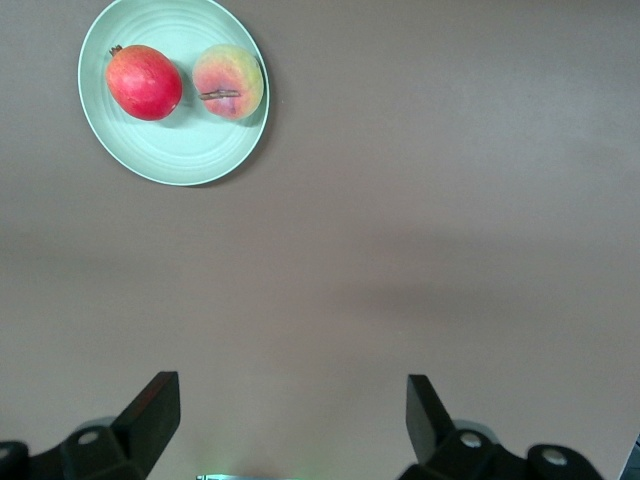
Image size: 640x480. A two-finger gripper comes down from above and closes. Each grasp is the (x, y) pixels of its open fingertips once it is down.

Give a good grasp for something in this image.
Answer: [[213, 118], [250, 48]]

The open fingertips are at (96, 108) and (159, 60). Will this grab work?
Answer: No

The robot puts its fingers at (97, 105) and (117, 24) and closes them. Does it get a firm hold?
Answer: No

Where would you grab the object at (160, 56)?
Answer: [[140, 126], [154, 41]]

